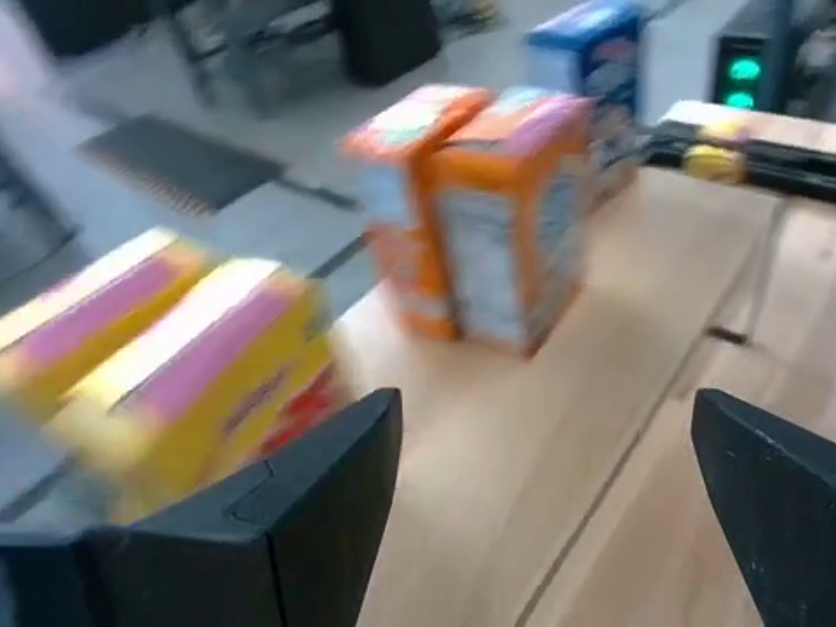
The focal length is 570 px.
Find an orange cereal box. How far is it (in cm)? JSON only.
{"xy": [392, 145], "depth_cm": 24.9}
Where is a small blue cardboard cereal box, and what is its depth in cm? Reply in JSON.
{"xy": [582, 46], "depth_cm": 32.2}
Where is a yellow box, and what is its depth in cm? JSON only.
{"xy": [30, 356], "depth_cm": 17.2}
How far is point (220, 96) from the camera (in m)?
3.461
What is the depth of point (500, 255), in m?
0.263
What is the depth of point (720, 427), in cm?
9.5
